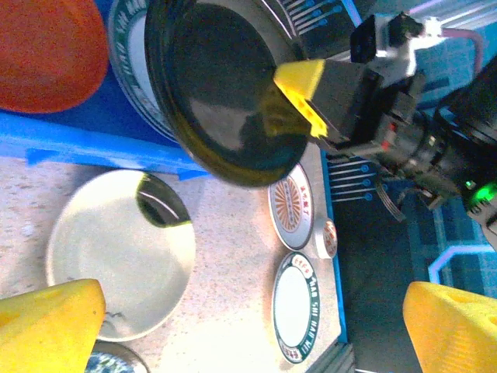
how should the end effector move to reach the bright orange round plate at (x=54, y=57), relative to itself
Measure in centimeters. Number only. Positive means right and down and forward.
-16.4, -5.5, 19.5

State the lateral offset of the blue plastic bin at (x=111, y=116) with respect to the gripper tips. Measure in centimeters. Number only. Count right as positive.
-13.7

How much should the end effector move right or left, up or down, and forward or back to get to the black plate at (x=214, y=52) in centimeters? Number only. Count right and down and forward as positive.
-2.6, -6.1, 14.6

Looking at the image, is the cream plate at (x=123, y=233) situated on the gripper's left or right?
left

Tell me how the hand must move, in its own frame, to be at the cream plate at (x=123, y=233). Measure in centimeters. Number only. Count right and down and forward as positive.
-12.4, 9.8, 16.6

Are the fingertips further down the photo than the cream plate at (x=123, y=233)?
yes

